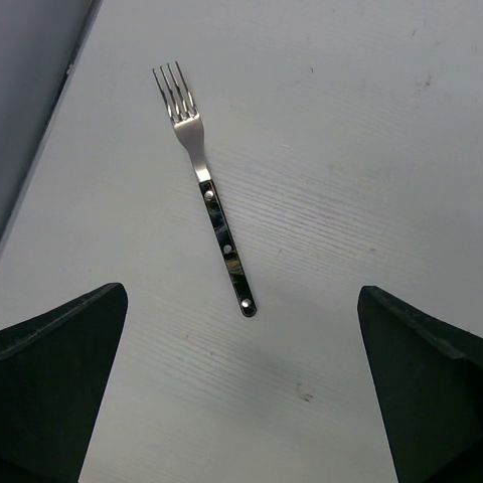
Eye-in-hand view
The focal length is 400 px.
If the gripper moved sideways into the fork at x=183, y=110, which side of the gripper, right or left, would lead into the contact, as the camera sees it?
left
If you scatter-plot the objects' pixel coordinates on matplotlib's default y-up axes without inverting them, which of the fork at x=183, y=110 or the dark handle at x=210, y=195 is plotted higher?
the dark handle
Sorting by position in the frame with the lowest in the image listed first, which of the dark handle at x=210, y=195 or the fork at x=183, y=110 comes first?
the dark handle
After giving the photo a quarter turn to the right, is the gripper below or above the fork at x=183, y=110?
below
